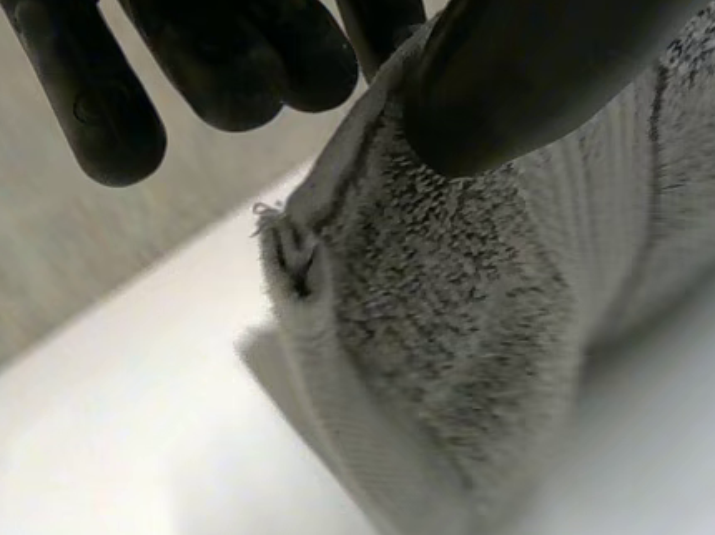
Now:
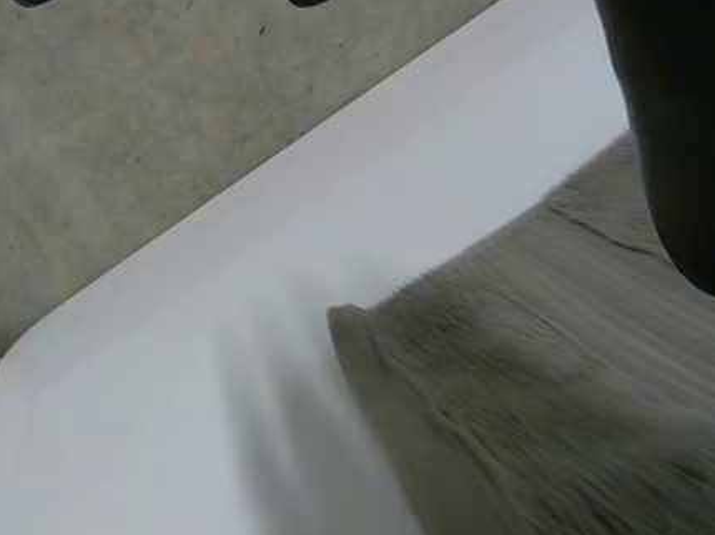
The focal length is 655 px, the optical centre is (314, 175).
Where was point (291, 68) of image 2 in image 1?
[224, 155]
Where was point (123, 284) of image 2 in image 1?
[75, 342]
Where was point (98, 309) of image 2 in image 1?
[53, 365]
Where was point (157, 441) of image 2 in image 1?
[125, 462]
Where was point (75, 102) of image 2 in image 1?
[36, 181]
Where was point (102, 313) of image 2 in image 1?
[57, 367]
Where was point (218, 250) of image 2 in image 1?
[164, 311]
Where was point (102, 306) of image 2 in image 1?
[56, 362]
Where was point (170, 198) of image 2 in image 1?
[116, 266]
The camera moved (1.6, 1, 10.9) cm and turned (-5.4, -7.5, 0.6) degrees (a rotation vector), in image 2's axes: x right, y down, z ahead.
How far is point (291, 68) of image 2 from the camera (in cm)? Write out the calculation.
Match in image 1: (224, 155)
Lens distortion: small
With the camera's turn undone = (224, 155) rotated by (5.4, 7.5, -0.6) degrees = (309, 94)
Shift in y = 94 − 68 = 26 px
Pixels from centre = 94 − 175 = -81 px
Depth = (focal length × move down − pixels from centre × move ahead) ÷ shift = (655 × 1 − (-81) × 10.9) ÷ 26 = (655 − (-882.9)) ÷ 26 = 1537.9 ÷ 26 = 59.2 cm
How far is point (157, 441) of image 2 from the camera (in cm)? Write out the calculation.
Match in image 1: (125, 462)
Lens distortion: small
With the camera's turn undone = (125, 462) rotated by (5.4, 7.5, -0.6) degrees = (222, 386)
Shift in x = 222 − 157 = 65 px
Pixels from centre = 222 − 314 = -92 px
Depth = (focal length × move right − pixels from centre × move ahead) ÷ shift = (655 × 1.6 − (-92) × 10.9) ÷ 65 = (1048 − (-1002.8)) ÷ 65 = 2050.8 ÷ 65 = 31.6 cm
